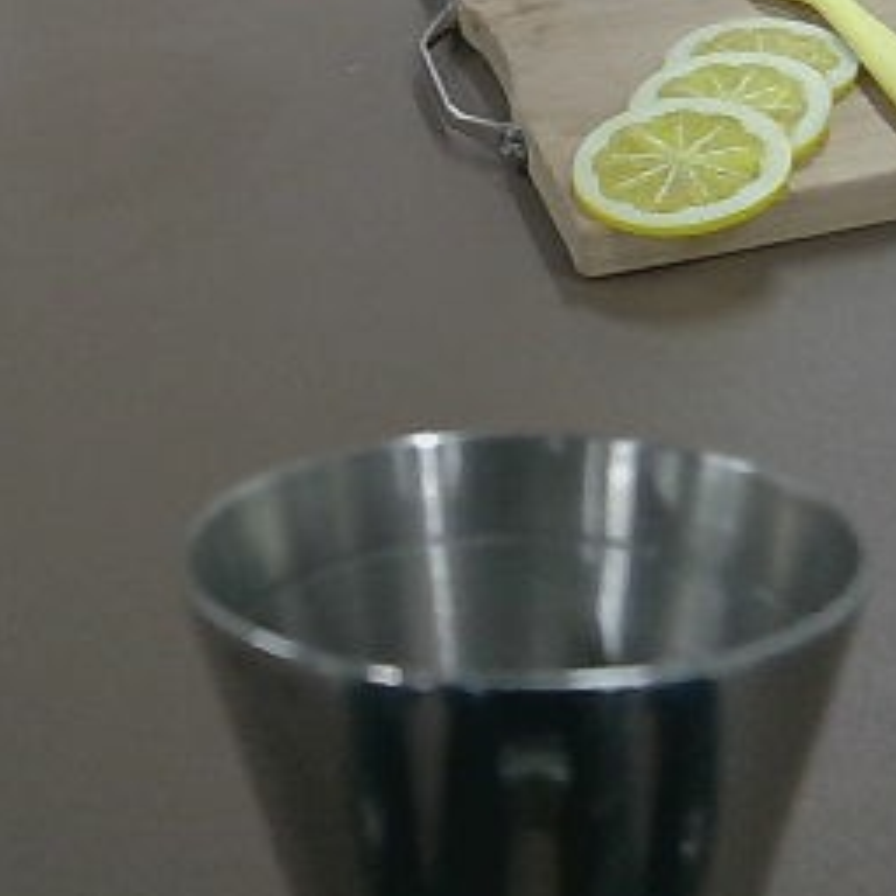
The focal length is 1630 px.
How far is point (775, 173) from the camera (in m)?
0.435
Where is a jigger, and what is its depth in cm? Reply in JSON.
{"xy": [463, 852], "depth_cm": 11.5}
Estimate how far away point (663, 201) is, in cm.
43.5
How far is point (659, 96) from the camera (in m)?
0.478
